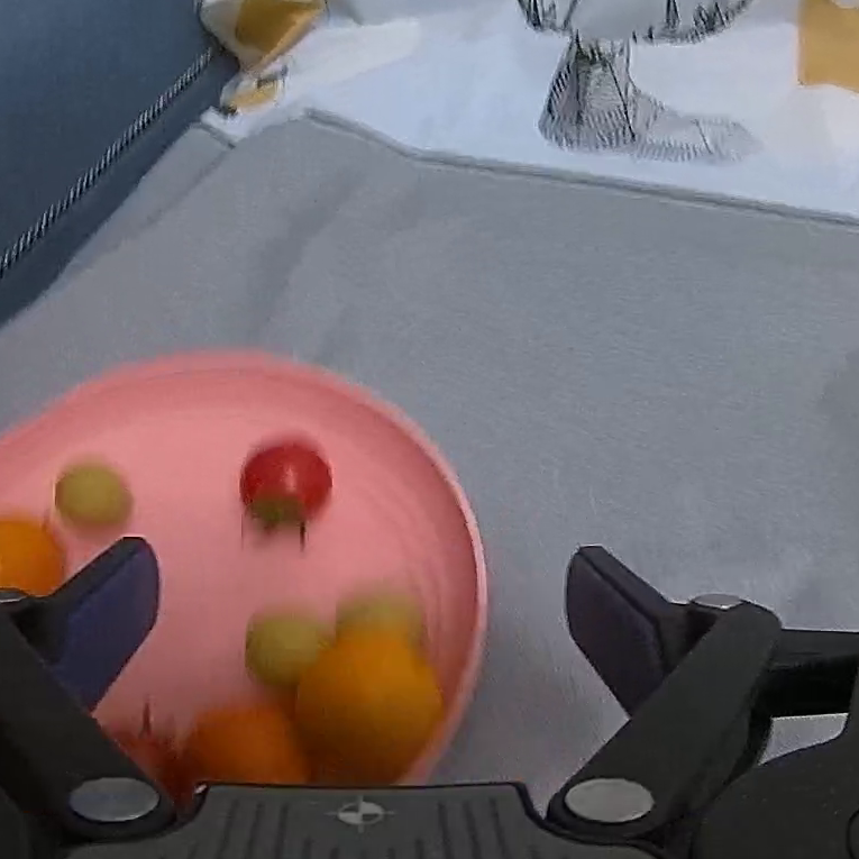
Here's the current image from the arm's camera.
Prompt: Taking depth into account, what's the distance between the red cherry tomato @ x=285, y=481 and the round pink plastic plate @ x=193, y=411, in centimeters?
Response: 5.9 centimeters.

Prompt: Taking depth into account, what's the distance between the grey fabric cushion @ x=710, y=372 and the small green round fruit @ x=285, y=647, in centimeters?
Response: 19.0 centimeters.

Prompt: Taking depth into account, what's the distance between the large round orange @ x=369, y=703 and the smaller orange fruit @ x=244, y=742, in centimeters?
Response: 3.4 centimeters.

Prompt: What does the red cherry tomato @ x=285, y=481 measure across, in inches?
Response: 1.2 inches.

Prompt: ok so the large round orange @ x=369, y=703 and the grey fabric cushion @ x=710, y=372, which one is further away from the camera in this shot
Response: The grey fabric cushion.

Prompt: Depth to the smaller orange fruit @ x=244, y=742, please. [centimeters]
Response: 19.4 centimeters.

